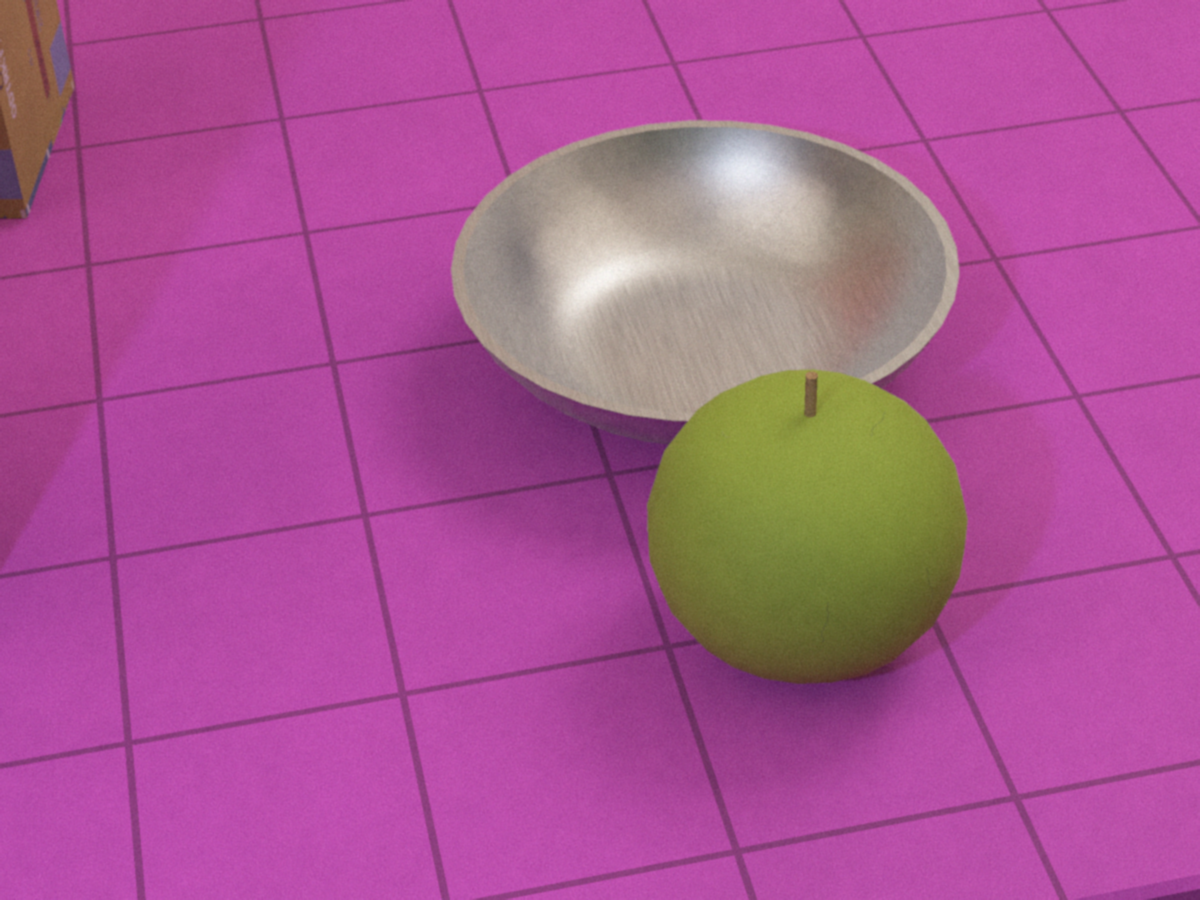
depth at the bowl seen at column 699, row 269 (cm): 61.1
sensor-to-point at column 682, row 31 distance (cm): 71.2
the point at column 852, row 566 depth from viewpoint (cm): 46.1
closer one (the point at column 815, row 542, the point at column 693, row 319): point at column 815, row 542
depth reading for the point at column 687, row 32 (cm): 71.1
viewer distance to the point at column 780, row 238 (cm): 61.1
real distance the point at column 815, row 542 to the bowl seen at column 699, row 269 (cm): 16.6
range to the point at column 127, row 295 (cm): 61.7
